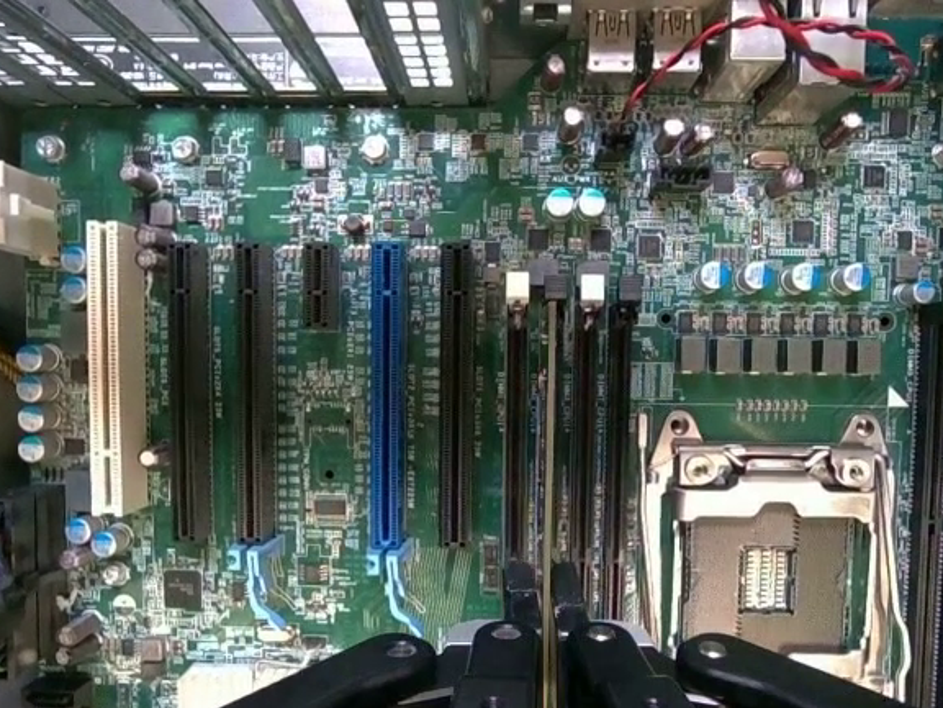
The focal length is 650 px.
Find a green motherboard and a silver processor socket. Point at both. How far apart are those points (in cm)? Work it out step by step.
Green motherboard: at (344, 410), depth ≈ 19.9 cm
Silver processor socket: at (768, 556), depth ≈ 19.6 cm
Gap across the image ≈ 13.7 cm
Depth gap = 19.9 − 19.6 = 0.3 cm
Total distance = √(gap across the image² + depth gap²) = √(13.7² + 0.3²) = 13.7 cm
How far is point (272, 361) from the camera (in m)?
0.20
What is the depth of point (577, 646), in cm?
11.0
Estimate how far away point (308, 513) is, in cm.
20.1
